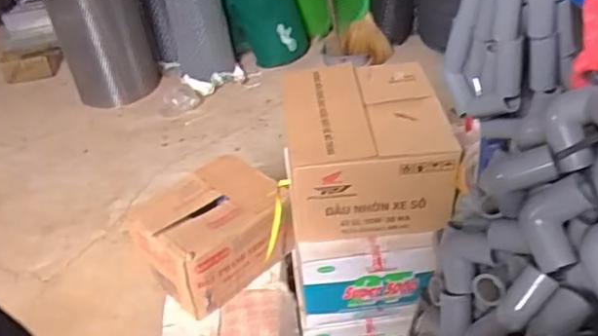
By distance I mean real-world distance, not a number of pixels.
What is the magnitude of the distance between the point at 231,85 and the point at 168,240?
149.1 cm

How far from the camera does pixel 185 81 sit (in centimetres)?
282.8

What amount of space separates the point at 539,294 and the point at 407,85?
3.702ft

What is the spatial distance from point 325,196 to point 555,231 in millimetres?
900

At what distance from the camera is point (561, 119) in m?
0.449

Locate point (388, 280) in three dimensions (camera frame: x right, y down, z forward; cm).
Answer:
(21.5, 27.2, 142.5)

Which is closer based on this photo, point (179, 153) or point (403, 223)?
point (403, 223)

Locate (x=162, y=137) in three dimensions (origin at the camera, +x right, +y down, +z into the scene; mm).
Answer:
(-602, -133, 2621)

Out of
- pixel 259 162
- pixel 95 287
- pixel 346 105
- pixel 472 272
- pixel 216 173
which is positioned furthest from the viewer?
pixel 259 162

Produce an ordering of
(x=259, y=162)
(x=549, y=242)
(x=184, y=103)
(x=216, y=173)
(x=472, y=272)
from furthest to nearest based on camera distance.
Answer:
1. (x=184, y=103)
2. (x=259, y=162)
3. (x=216, y=173)
4. (x=472, y=272)
5. (x=549, y=242)

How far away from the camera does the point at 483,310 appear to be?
1.741 ft

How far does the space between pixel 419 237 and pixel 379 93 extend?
38.4 cm

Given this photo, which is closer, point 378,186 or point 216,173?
point 378,186

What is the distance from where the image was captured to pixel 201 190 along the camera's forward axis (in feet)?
5.269

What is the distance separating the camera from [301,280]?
1423mm

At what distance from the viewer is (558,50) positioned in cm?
63.1

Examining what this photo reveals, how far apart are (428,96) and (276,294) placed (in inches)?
25.75

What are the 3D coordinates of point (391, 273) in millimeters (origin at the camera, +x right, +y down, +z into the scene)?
(220, 250, 1409)

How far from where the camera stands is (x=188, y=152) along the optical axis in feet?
8.344

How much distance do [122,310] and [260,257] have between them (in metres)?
0.602

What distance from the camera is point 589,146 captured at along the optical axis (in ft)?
1.442

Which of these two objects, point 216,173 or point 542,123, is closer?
point 542,123

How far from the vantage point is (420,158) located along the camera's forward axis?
1287mm
